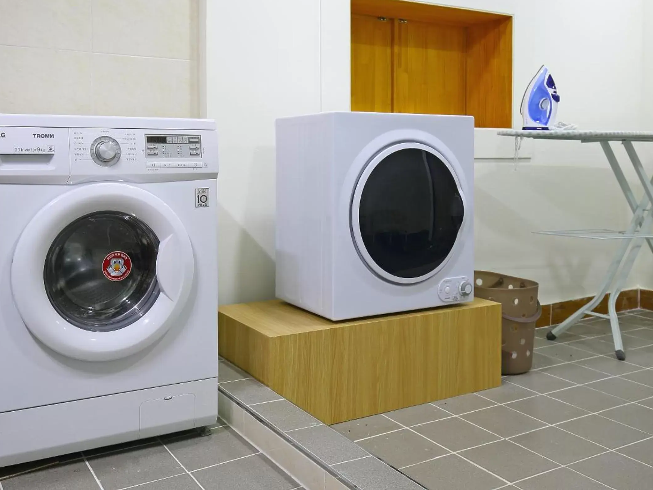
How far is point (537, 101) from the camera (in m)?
2.801
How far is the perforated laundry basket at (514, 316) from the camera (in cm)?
252.0
